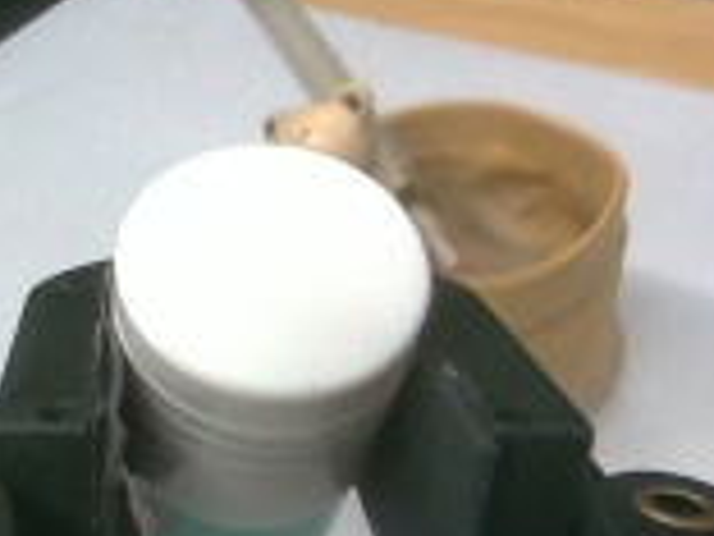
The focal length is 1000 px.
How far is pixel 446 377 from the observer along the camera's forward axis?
0.09 m

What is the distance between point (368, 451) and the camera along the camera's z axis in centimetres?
9.7

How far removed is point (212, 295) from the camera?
0.09 meters

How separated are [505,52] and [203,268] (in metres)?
0.38

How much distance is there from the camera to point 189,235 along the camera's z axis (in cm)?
8.8

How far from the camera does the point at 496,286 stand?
0.23 m

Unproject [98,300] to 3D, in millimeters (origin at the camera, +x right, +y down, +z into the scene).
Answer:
(-24, 3, 91)

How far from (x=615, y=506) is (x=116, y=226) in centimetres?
34.6

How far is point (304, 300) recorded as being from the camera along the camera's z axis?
8.7 centimetres

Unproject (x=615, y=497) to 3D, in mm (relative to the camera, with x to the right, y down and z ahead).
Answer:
(17, 16, 73)

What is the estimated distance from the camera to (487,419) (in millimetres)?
77

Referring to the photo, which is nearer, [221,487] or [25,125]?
[221,487]

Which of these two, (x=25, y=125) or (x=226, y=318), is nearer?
(x=226, y=318)

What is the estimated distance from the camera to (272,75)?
0.47 meters

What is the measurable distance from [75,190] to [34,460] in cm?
36.9

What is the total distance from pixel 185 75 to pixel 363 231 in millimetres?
406

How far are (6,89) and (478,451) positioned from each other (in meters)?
0.48

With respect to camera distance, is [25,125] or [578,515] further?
[25,125]

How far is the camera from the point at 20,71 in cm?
51.1

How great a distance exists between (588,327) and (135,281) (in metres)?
0.19

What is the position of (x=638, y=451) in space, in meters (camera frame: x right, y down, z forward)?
(0.073, 0.050, 0.287)
